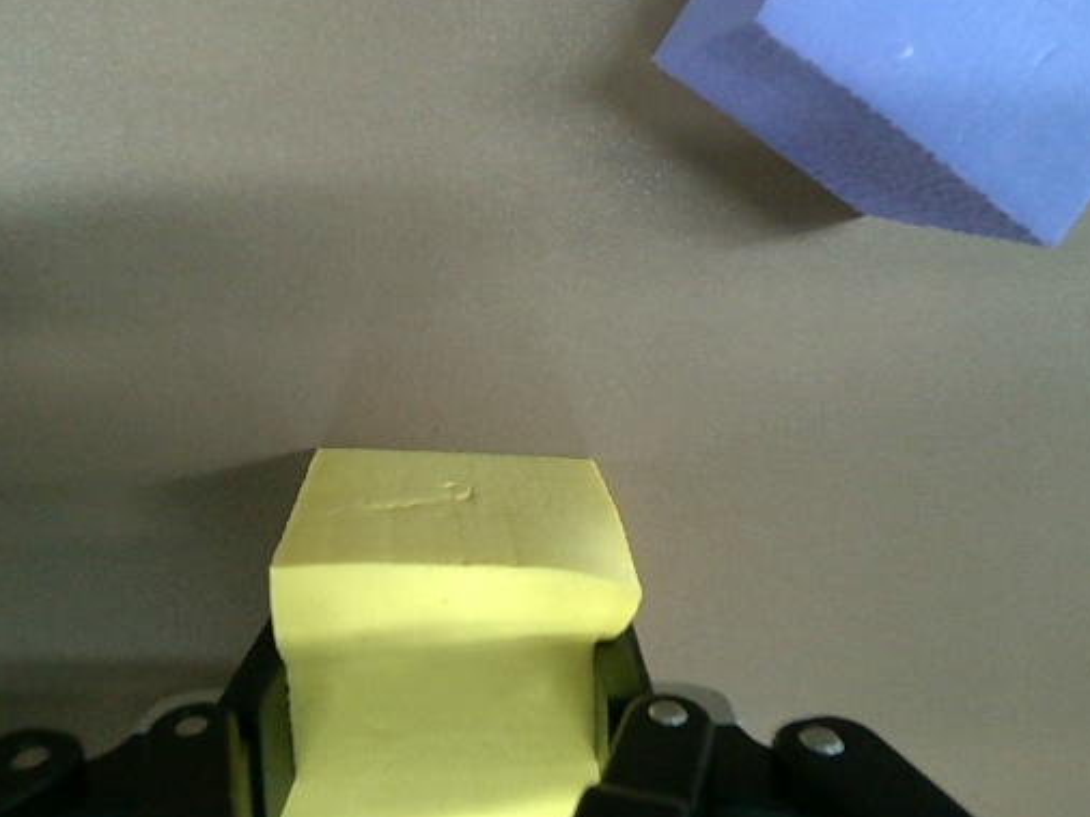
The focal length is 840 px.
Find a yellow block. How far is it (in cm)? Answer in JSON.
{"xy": [449, 585], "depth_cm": 13.2}
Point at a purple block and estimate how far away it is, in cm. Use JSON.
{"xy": [942, 14], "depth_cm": 11.8}
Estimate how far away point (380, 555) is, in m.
0.14
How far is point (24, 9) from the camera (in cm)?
16.3
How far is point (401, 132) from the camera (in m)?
0.17
